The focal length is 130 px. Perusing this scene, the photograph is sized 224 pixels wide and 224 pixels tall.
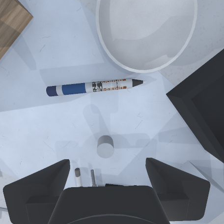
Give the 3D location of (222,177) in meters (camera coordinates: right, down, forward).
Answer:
(0.186, 0.111, 0.209)

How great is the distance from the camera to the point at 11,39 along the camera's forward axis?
137mm

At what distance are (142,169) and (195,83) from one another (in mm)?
142

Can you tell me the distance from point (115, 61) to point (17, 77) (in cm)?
12.1

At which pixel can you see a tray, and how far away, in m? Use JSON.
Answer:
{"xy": [217, 102], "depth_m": 0.171}

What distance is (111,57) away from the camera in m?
0.13

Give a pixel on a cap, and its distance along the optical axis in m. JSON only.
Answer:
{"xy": [105, 147], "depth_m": 0.158}

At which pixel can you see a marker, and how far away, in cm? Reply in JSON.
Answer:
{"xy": [93, 87], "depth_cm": 14.9}

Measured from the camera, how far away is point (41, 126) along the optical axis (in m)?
0.17

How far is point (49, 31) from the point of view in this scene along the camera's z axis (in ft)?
0.47

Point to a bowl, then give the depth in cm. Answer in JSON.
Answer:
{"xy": [146, 21], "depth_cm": 14.2}

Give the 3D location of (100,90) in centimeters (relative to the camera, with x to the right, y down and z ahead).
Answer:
(-1.5, -2.5, 15.2)

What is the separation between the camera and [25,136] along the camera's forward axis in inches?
6.82

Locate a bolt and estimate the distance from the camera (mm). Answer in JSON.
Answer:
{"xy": [93, 178], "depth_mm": 191}

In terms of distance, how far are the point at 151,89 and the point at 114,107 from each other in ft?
0.17

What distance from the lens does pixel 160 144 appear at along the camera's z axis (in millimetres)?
187

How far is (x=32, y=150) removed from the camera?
0.18m

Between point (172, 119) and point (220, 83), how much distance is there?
0.240 feet

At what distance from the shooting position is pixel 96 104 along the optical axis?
16.7 cm
